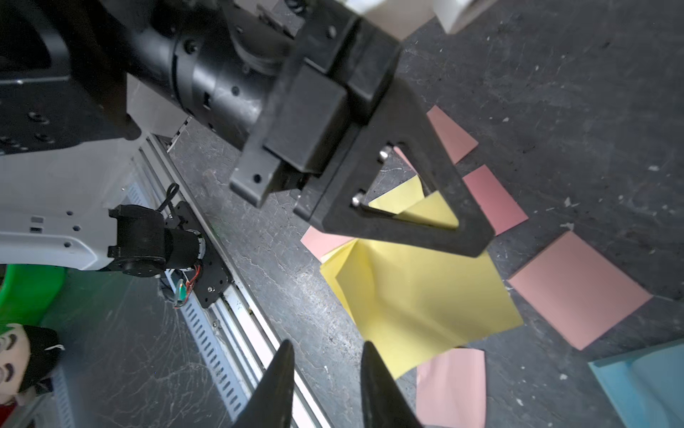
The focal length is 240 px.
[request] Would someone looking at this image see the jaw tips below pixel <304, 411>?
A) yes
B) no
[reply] B
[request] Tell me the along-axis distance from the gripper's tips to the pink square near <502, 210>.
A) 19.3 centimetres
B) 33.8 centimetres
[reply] A
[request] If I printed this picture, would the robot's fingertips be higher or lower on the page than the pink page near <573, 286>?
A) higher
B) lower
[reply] B
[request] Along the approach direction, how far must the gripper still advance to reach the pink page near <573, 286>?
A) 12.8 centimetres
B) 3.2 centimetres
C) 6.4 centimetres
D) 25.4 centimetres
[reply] A
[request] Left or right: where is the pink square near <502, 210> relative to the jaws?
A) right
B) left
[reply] A
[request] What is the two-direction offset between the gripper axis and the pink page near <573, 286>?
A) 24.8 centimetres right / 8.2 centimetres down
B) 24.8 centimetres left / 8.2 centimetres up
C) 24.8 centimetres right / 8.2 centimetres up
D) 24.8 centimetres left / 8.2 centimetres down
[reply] A
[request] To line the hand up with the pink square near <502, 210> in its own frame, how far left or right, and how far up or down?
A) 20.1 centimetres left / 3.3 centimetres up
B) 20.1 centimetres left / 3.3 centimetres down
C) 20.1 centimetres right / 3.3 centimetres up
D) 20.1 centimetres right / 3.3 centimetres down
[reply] D
